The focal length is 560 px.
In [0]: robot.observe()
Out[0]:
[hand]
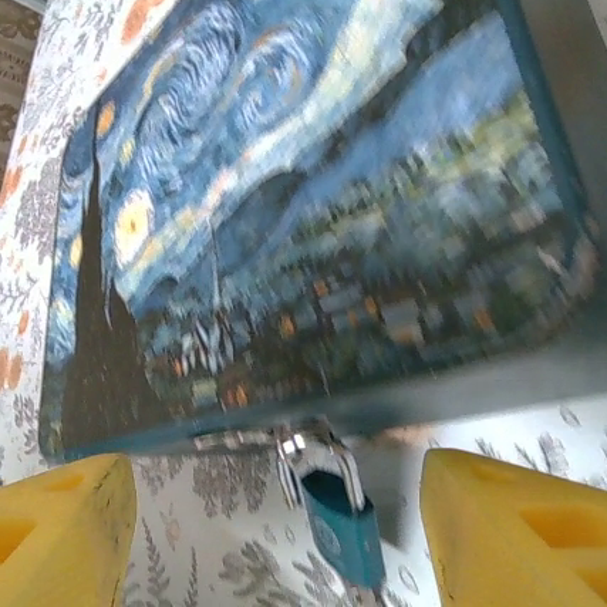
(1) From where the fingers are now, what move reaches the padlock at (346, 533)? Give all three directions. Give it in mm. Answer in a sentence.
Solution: The fingertips need to go 18 mm right, 52 mm down and 31 mm forward.
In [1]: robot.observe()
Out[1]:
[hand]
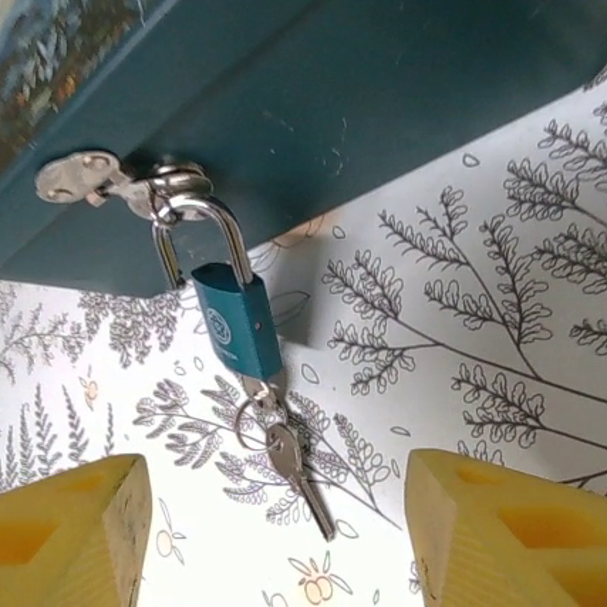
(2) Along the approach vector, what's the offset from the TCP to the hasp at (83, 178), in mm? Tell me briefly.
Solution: Estimated 36 mm.
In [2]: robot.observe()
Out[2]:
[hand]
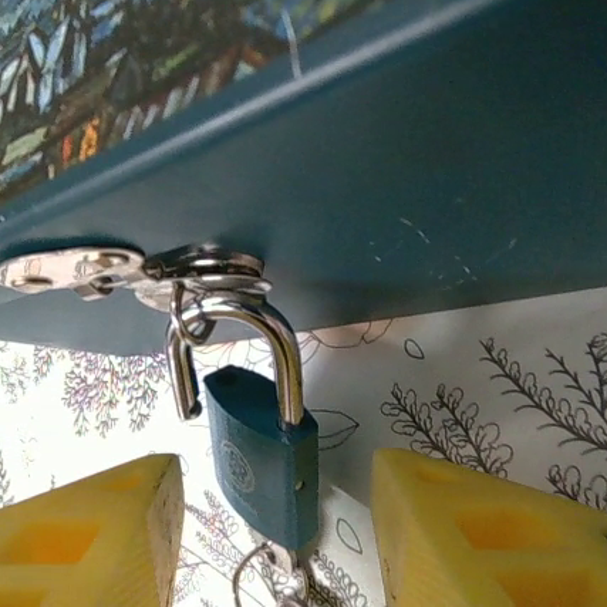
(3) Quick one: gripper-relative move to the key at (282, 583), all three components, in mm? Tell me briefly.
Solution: Should be 1 mm right, 32 mm down and 3 mm forward.
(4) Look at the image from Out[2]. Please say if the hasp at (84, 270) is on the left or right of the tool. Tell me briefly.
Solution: Easy: left.
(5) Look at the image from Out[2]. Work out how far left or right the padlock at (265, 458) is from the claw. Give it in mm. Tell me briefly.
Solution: Probably 2 mm left.
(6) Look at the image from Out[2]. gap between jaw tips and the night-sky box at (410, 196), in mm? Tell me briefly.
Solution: Roughly 59 mm.
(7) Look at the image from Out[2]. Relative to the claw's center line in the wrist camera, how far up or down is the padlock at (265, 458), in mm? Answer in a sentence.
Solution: That's 6 mm up, gripper frame.
